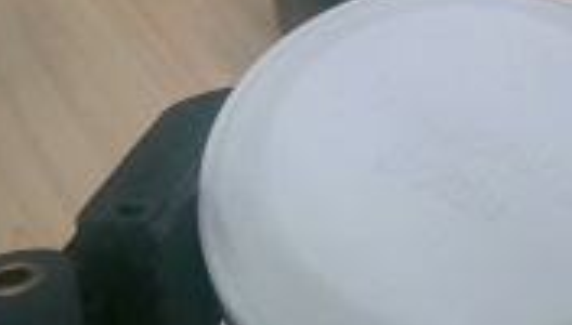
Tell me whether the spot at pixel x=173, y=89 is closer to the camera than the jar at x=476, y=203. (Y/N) N
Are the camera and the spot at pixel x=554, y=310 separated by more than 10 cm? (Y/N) N
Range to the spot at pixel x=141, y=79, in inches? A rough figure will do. 21
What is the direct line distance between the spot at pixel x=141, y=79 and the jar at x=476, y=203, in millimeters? 491
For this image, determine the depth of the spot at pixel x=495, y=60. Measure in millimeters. 86
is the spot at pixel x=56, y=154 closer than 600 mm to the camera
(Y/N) Y
